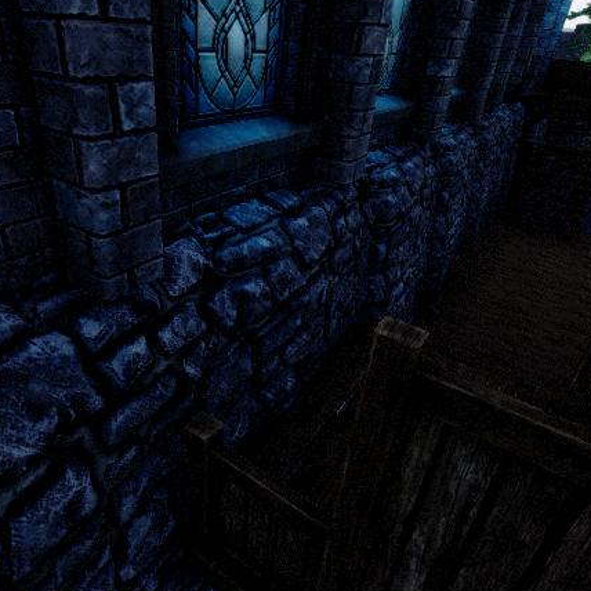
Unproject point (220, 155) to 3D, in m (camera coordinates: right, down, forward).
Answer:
(-0.56, -1.02, 3.14)

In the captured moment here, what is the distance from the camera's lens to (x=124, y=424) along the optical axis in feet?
7.95

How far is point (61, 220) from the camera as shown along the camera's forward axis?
90.2 inches

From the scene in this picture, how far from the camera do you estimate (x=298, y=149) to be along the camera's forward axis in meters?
4.07

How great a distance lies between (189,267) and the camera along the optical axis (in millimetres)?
3044

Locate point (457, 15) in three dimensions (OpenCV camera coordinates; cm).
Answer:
(218, -381, 608)

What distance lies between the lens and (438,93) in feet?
21.6

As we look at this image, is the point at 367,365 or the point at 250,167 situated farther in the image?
the point at 250,167

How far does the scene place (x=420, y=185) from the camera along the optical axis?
648 cm

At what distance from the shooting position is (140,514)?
106 inches

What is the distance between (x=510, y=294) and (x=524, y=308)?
0.50 m

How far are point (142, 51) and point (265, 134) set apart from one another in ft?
5.52

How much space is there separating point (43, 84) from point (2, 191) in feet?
1.84

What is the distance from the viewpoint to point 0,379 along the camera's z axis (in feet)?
6.35

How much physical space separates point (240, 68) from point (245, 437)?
299 cm

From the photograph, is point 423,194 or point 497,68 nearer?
point 423,194

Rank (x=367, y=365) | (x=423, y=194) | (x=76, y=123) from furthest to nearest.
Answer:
(x=423, y=194) → (x=76, y=123) → (x=367, y=365)

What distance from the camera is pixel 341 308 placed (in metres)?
5.23

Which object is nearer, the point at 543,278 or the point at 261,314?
the point at 261,314

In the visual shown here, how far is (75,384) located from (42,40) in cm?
162

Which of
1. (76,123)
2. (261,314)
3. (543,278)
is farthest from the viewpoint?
(543,278)

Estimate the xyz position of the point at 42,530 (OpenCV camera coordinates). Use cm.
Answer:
(-121, 112, 204)

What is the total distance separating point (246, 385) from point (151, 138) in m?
2.20
